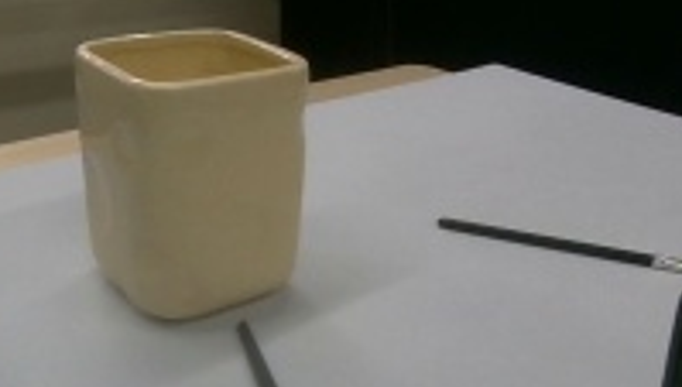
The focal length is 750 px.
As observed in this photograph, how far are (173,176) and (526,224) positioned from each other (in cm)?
23.6

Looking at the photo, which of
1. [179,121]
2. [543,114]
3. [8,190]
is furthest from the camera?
[543,114]

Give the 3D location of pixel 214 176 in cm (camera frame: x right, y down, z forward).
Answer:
(-5.1, -0.7, 29.7)

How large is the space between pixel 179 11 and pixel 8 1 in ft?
1.349

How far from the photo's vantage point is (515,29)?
55.10 inches

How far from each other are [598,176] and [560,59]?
0.868m

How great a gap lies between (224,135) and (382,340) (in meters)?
0.113

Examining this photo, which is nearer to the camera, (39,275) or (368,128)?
(39,275)

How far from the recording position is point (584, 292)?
38.2 cm

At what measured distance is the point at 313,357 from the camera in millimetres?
311

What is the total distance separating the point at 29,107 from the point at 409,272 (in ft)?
4.541

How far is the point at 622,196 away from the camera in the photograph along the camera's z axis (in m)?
0.496

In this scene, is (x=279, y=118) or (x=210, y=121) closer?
(x=210, y=121)

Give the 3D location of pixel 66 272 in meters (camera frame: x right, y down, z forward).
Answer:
(-0.136, 0.039, 0.354)

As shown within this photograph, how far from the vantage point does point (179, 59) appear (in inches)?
14.05

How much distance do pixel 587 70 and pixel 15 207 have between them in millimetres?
1078

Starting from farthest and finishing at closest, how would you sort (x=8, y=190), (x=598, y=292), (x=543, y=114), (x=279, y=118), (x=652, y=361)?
(x=543, y=114) > (x=8, y=190) > (x=598, y=292) > (x=652, y=361) > (x=279, y=118)

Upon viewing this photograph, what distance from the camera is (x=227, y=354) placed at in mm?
307

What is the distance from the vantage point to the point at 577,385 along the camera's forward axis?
1.019ft

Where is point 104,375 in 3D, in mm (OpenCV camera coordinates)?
(-95, 73, 286)

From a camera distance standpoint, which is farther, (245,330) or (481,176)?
(481,176)

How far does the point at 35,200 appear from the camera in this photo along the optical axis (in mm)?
426

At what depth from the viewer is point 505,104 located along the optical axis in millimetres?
658
